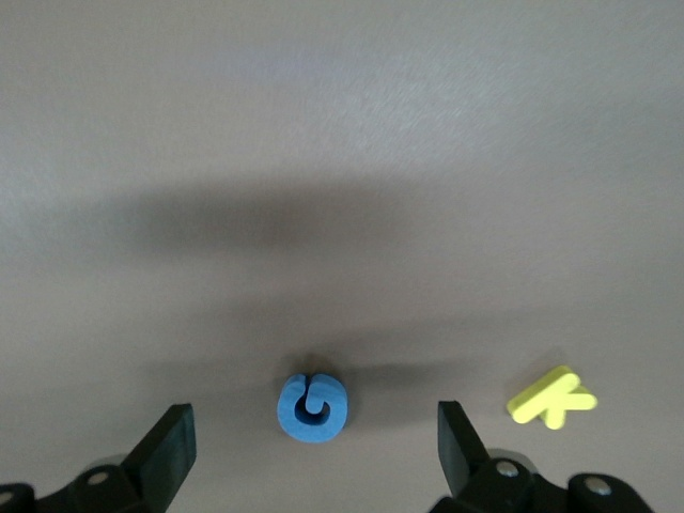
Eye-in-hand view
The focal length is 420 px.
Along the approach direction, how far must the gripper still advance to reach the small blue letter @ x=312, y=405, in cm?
1.9
